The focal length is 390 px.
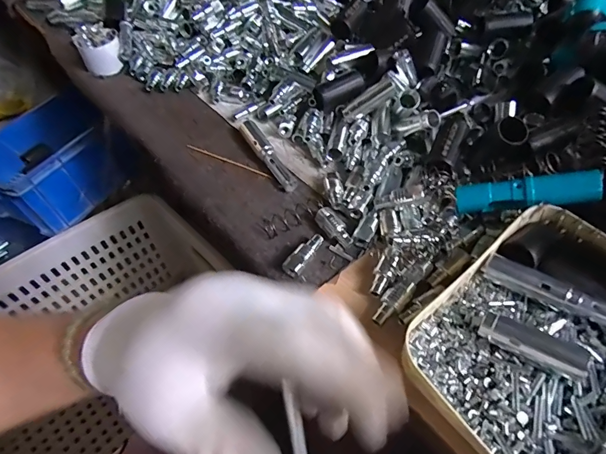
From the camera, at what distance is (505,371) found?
28.8cm

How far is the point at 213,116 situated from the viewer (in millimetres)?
574

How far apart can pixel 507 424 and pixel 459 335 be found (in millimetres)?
68

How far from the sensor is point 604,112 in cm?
39.3

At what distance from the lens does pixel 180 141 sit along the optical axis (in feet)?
1.823

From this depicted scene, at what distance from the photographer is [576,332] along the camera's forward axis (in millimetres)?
310

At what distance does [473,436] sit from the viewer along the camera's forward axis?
26.5 cm

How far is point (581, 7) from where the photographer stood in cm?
44.5

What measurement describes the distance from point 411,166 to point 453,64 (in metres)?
0.210

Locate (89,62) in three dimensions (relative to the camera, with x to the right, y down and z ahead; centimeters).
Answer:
(-34.3, -26.6, 62.6)

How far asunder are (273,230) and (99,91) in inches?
17.13

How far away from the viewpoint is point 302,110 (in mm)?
547

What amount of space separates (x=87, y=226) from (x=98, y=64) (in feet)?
1.085

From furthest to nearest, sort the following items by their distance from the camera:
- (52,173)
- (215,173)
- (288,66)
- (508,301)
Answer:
(52,173), (288,66), (215,173), (508,301)

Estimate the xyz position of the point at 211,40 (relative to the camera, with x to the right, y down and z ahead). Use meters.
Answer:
(-0.145, -0.296, 0.616)

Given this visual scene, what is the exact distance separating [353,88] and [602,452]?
0.436 metres

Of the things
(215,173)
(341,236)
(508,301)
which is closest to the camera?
(508,301)

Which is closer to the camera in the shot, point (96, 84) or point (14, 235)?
point (96, 84)

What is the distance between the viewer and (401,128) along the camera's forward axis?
0.483 meters

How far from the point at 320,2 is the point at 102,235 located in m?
0.622

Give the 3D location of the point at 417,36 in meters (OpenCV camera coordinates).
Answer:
(0.164, -0.271, 0.556)

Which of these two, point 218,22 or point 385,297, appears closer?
point 385,297

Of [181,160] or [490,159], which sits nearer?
[490,159]
